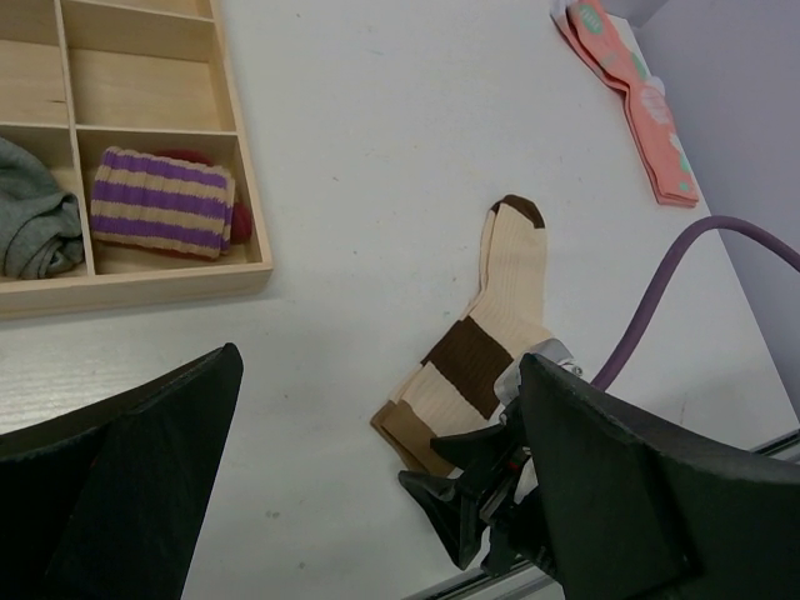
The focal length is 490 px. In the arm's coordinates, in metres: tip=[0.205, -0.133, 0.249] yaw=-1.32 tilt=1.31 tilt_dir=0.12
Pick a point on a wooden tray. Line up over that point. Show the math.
Wooden tray: pixel (101, 74)
Going straight down, the gripper lands at: (240, 444)
Offset right in the image: about -0.150 m
Offset up in the image: about 0.278 m
Image right, in the arm's axes = (cos(yaw), sin(yaw)) = (cos(-1.32), sin(-1.32)) = (0.248, -0.969)
Image up, in the arm's axes = (-sin(yaw), cos(yaw)) = (0.969, 0.248)
Move = offset right * image right + offset up * image up = -0.150 * (0.248, -0.969) + 0.278 * (0.969, 0.248) = (0.232, 0.214) m
New position = tip + move = (0.205, -0.133) + (0.232, 0.214) = (0.437, 0.081) m
Distance to move = sqrt(0.232^2 + 0.214^2) = 0.316 m
Lined up before the move (within 0.02 m)? 0.316 >= 0.02, so no
